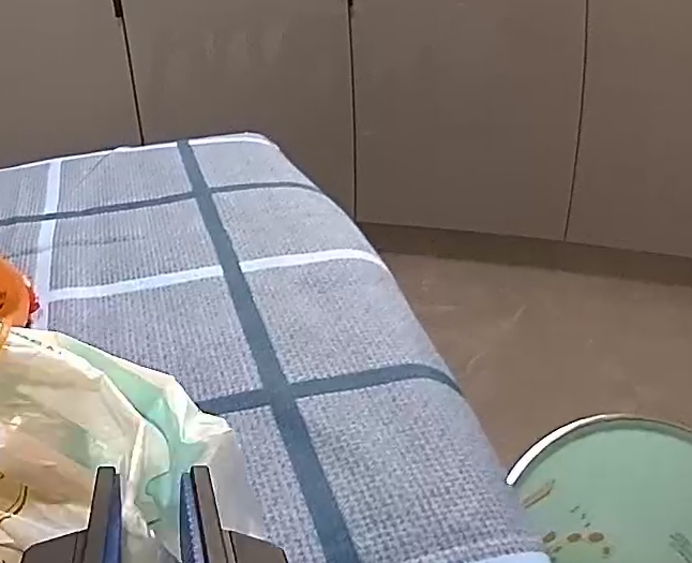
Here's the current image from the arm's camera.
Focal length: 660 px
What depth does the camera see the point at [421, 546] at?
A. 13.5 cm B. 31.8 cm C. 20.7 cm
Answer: C. 20.7 cm
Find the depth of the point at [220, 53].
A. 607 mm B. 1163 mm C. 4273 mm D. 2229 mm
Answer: B. 1163 mm
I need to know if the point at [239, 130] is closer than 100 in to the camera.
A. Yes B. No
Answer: A. Yes
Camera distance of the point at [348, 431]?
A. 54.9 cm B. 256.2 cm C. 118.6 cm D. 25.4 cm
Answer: D. 25.4 cm
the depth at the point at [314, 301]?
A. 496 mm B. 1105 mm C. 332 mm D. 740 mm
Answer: C. 332 mm
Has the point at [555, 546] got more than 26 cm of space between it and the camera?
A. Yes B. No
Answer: A. Yes
